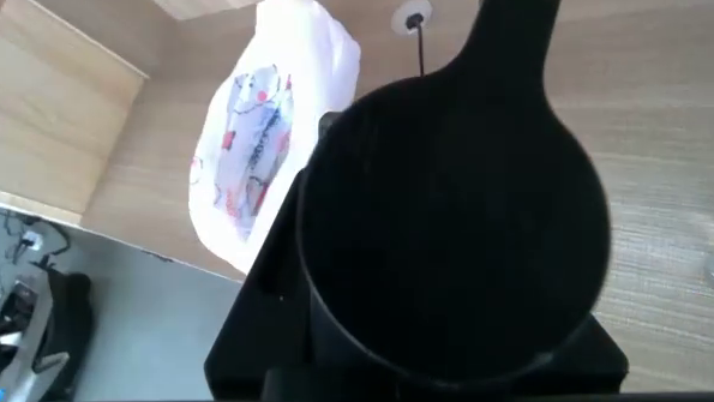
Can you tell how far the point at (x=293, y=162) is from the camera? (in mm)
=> Close to 432 millimeters.
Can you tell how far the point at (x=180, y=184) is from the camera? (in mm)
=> Close to 644 millimeters.
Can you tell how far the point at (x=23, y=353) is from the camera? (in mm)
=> Close to 1589 millimeters.
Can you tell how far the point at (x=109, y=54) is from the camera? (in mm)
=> Close to 741 millimeters.
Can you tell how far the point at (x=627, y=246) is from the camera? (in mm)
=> Close to 327 millimeters.
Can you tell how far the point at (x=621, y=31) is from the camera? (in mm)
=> Close to 388 millimeters.
